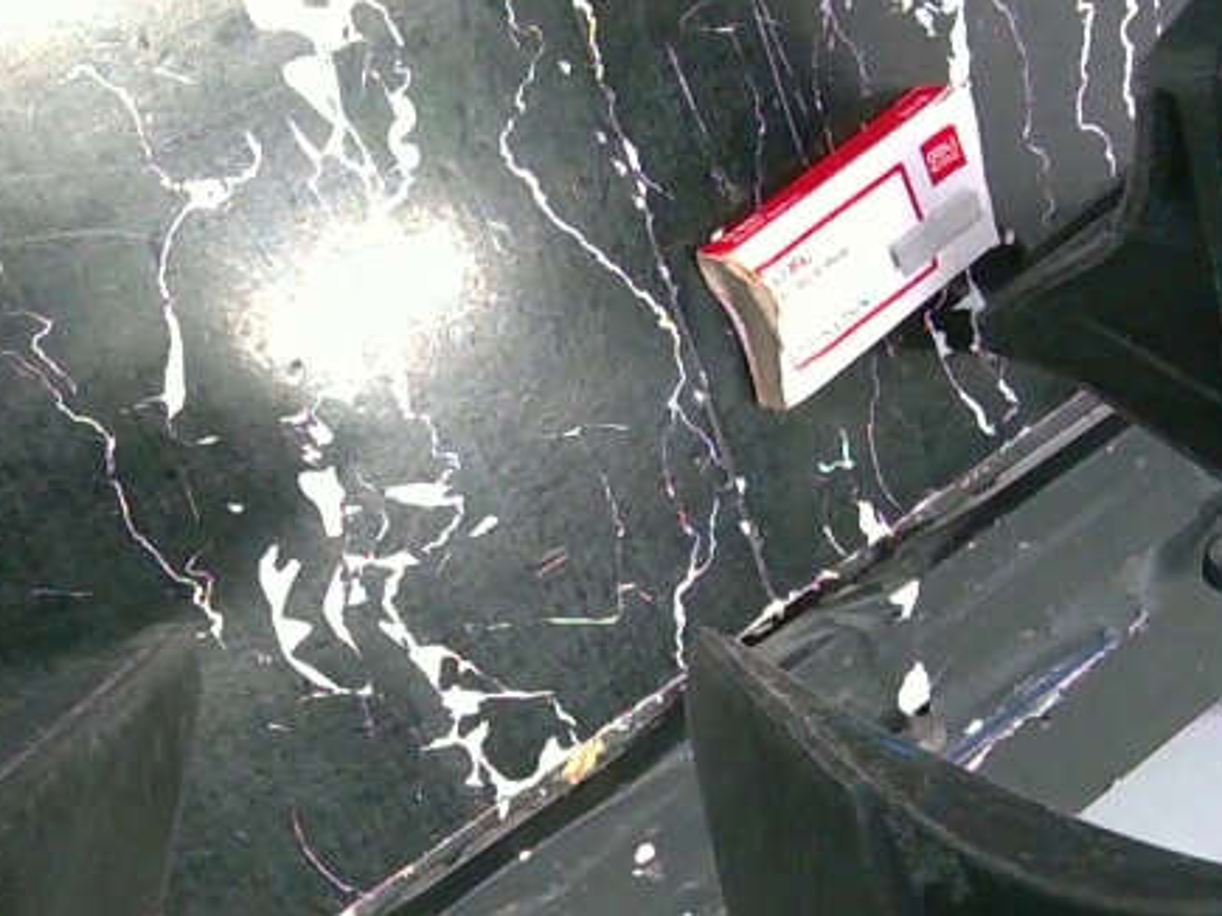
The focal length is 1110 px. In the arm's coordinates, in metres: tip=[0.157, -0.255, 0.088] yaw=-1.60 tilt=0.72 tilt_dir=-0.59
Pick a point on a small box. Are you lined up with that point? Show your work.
Small box: at (852, 248)
Spot straight below the gripper: (283, 521)
Gap right in the image ~ 0.123 m
Gap up in the image ~ 0.052 m
Image right, in the arm's axes = (cos(yaw), sin(yaw)) = (cos(-1.60), sin(-1.60)) = (-0.029, -1.000)
Image up, in the arm's axes = (-sin(yaw), cos(yaw)) = (1.000, -0.029)
Move = gap right * image right + gap up * image up = 0.123 * (-0.029, -1.000) + 0.052 * (1.000, -0.029) = (0.048, -0.125) m
Target = tip + move = (0.157, -0.255) + (0.048, -0.125) = (0.205, -0.380) m
Distance to move = sqrt(0.048**2 + (-0.125)**2) = 0.134 m
Lined up (within 0.02 m)? 0.134 >= 0.02, so no
